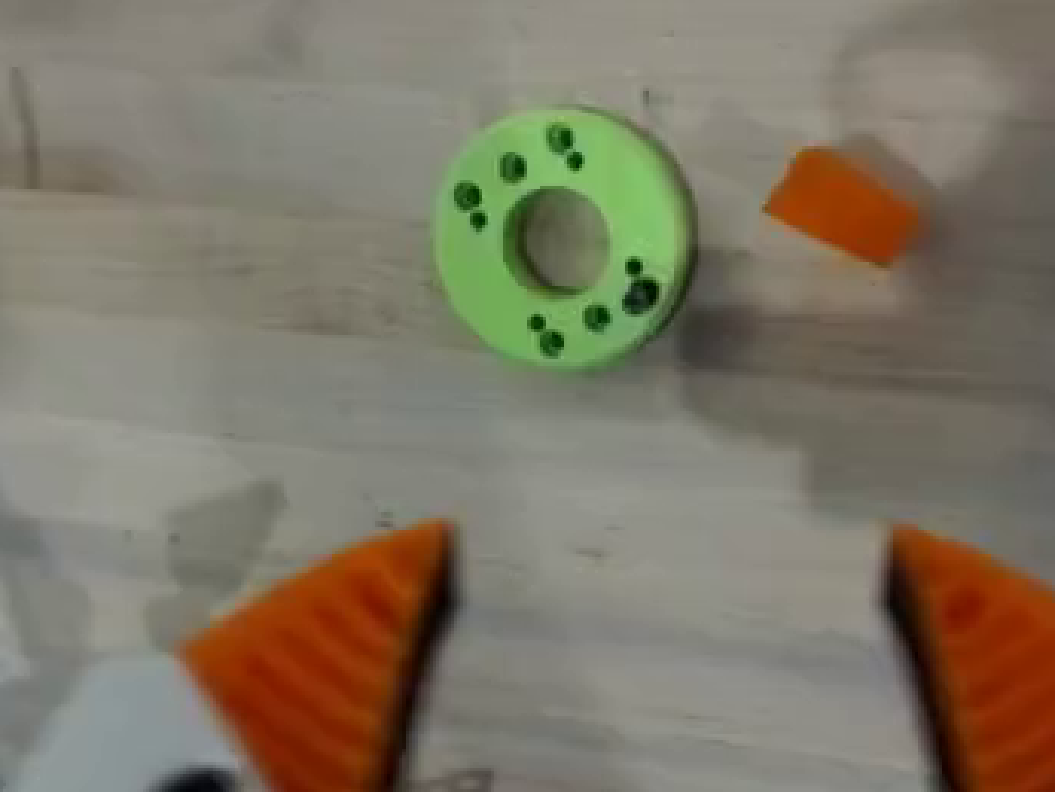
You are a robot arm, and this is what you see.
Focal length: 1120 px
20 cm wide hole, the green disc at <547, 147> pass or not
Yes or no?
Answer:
Yes.
